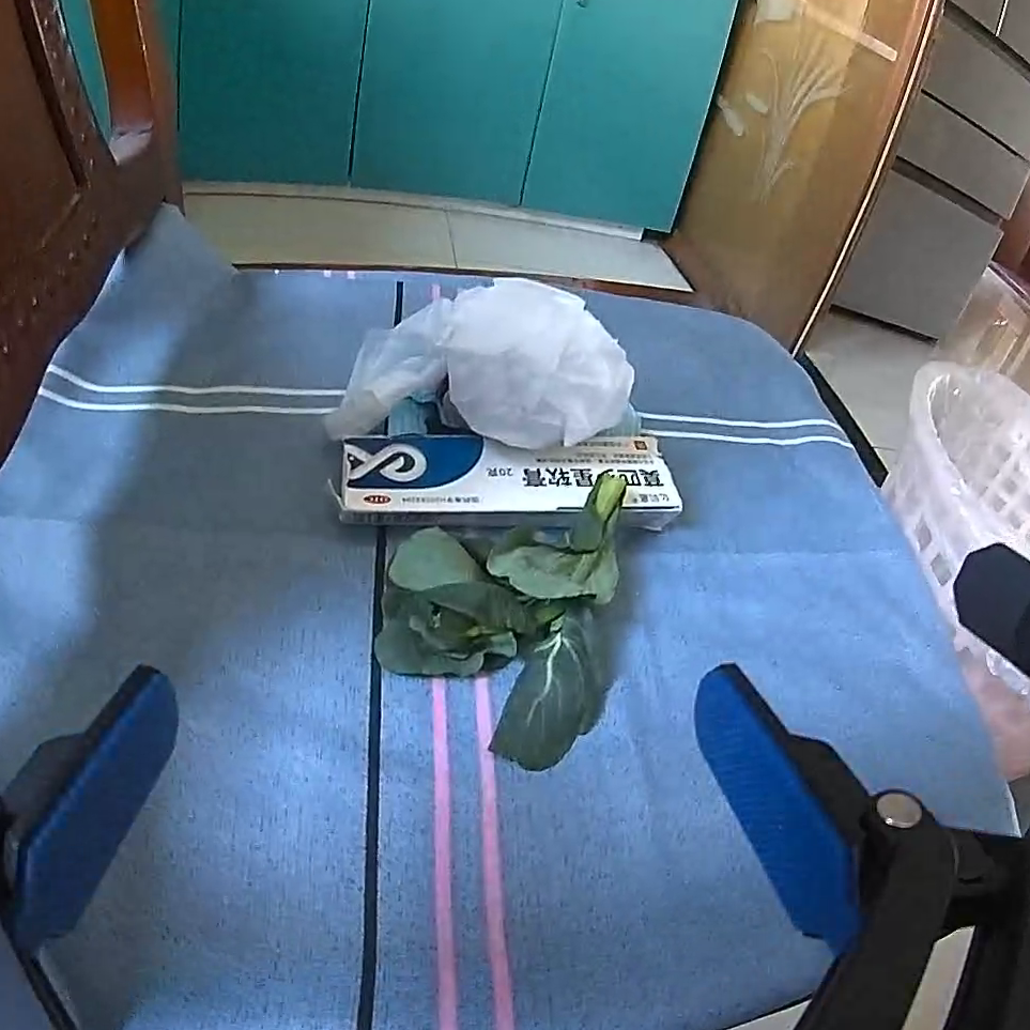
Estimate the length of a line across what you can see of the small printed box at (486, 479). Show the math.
Actual size ≈ 13.3 cm
Edges: (341, 477), (674, 483)
Size in pixels = sqrt((674 - 341)^2 + (483 - 477)^2) = 333 px
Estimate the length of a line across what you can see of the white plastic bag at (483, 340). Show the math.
Actual size ≈ 5.4 cm
Edges: (478, 432), (487, 286)
Size in pixels = sqrt((487 - 478)^2 + (432 - 286)^2) = 146 px
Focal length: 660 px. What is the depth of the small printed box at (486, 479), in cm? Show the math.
Distance = focal length * actual size / size in pixels = 660 * 13.3 / 333 = 26.4 cm
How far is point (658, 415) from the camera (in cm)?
31.9
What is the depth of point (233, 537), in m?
0.239
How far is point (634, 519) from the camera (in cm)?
25.3
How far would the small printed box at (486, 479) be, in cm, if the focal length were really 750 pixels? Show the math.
Distance = focal length * actual size / size in pixels = 750 * 13.3 / 333 = 30.0 cm
